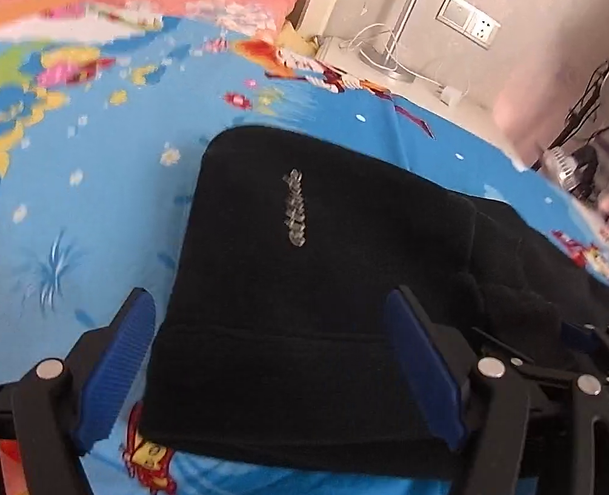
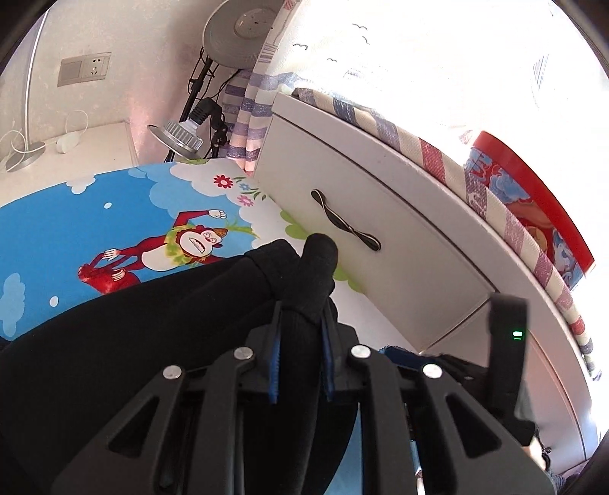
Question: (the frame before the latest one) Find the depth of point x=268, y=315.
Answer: 0.16 meters

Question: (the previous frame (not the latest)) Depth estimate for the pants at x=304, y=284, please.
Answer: 0.18 meters

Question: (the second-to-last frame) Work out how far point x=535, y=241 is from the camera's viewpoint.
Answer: 0.33 meters

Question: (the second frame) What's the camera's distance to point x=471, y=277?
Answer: 0.20 meters

